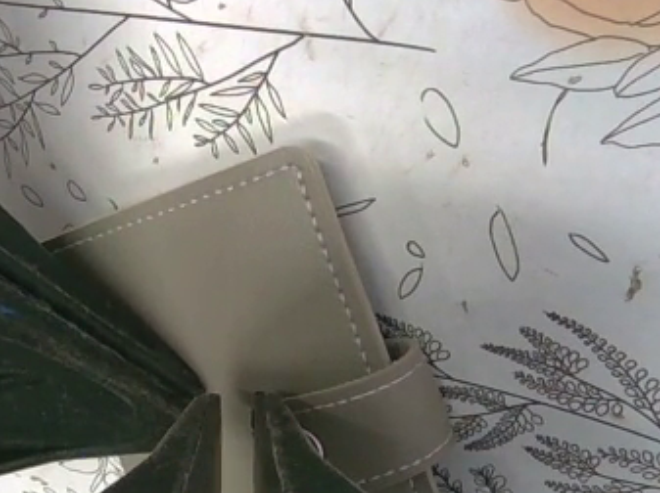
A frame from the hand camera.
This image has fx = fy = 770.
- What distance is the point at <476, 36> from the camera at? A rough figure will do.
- 13 cm
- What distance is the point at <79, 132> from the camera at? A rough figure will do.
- 17 cm
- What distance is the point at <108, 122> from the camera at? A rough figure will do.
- 17 cm
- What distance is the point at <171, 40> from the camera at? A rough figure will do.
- 15 cm
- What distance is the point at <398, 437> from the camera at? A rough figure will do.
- 14 cm
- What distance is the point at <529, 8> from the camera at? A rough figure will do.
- 13 cm
